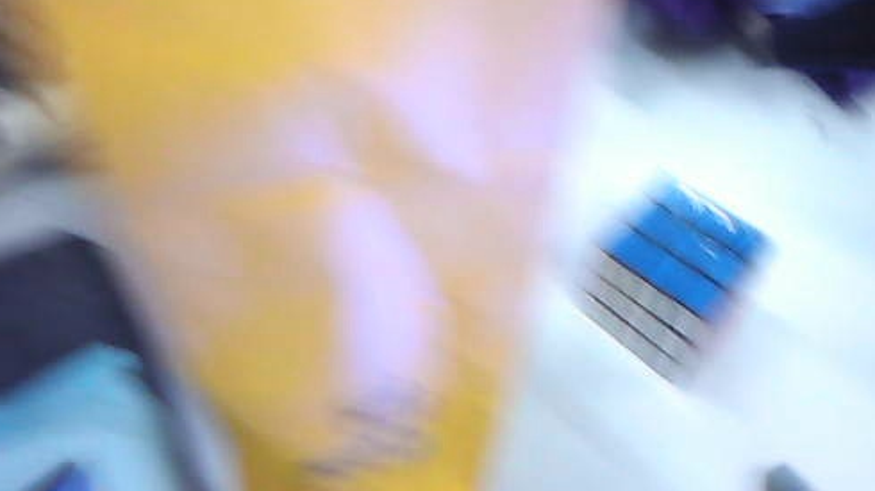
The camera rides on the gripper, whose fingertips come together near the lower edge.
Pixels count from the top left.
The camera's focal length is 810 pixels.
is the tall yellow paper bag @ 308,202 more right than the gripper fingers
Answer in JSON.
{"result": false}
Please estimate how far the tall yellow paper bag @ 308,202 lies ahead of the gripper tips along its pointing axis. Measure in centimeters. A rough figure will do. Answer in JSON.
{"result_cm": 8}
